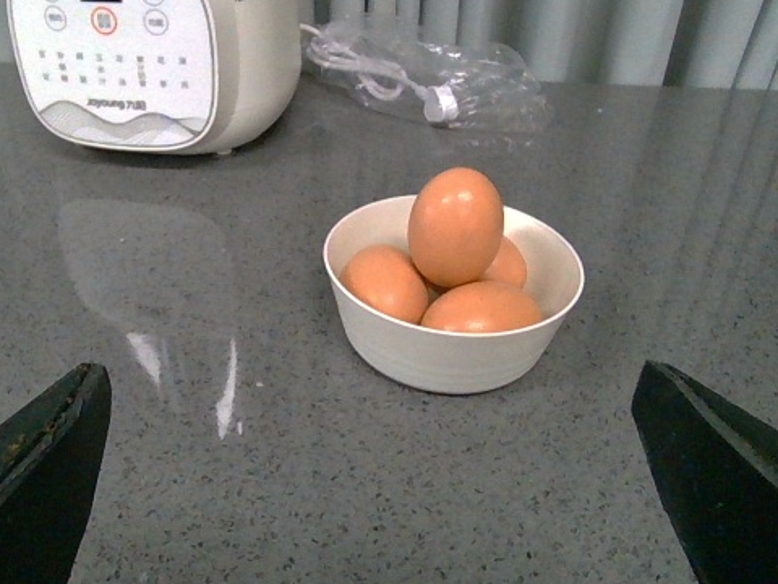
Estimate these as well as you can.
Counting only the direction the gripper points, the large white appliance at (153, 20) is ahead of the jaw tips by 358 millimetres.
Relative to the gripper, the large white appliance at (153, 20) is on the left.
The white bowl at (436, 344) lies roughly 166 millimetres from the fingertips.
